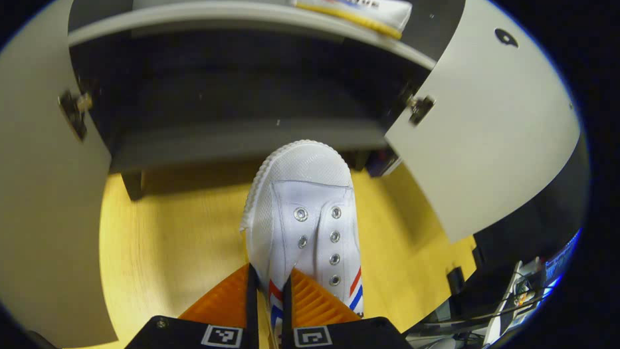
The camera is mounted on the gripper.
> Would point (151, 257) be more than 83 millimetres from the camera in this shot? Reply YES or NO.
YES
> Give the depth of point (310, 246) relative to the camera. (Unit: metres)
0.148 metres
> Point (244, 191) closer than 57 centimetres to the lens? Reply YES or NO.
YES
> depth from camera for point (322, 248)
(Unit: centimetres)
15.0 centimetres
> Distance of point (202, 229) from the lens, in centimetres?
23.6 centimetres
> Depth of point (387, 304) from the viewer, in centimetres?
24.0 centimetres
